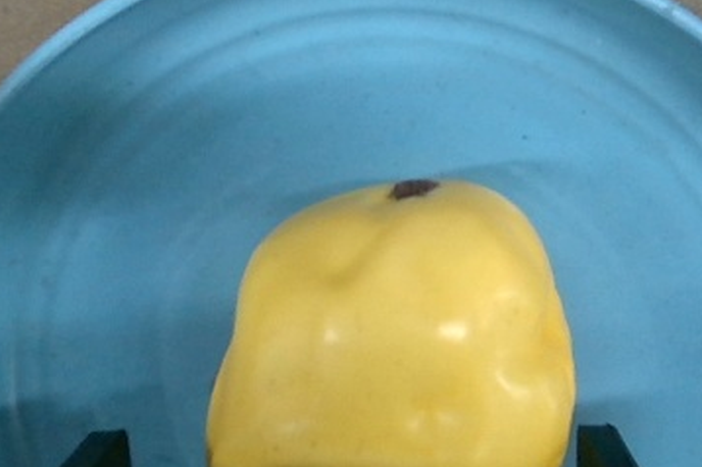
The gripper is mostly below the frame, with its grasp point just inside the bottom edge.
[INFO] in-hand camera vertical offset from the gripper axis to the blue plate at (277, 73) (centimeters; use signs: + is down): -8
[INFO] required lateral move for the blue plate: left
